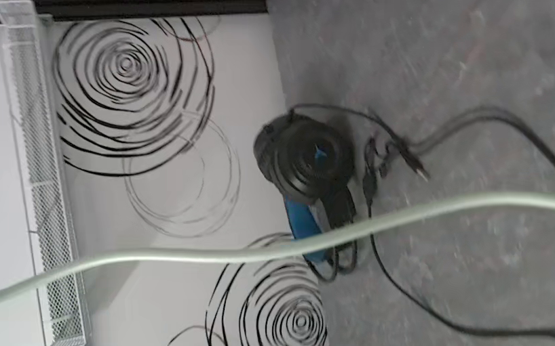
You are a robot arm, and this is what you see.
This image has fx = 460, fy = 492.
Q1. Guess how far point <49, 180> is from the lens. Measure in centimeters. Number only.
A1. 67.3

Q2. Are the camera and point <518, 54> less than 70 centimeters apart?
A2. yes

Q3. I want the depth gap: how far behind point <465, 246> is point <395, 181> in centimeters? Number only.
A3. 9.1

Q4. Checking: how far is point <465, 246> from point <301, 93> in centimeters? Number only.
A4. 37.5

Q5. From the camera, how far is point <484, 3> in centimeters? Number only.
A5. 34.1

